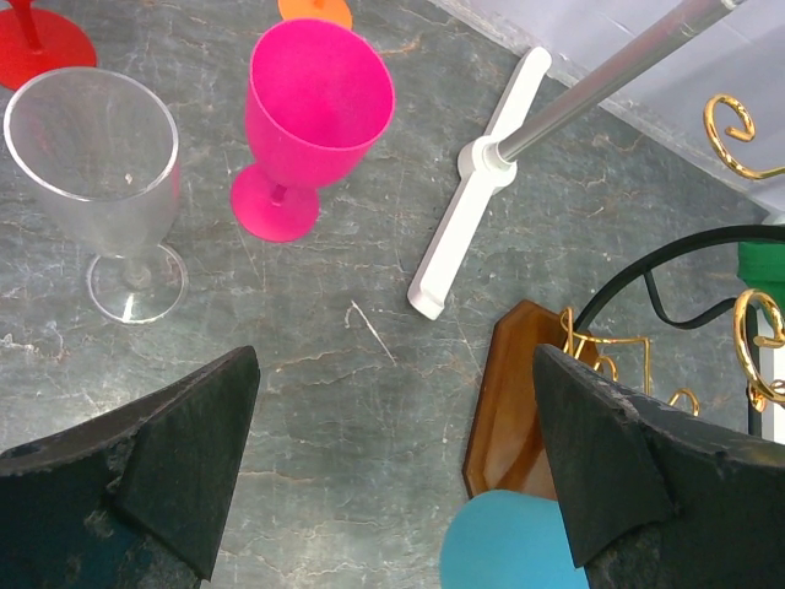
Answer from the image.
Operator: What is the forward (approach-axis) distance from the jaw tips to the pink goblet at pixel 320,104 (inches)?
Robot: About 9.1 in along the axis.
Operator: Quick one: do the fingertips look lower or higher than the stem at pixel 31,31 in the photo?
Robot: In the photo, the fingertips appear lower than the stem at pixel 31,31.
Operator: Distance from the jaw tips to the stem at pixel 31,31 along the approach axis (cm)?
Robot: That'd be 28.1 cm.
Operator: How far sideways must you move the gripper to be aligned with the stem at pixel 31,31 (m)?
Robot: Should be 0.258 m to the left.
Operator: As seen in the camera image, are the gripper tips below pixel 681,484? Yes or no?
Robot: No.
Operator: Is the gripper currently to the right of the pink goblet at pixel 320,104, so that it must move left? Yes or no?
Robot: yes
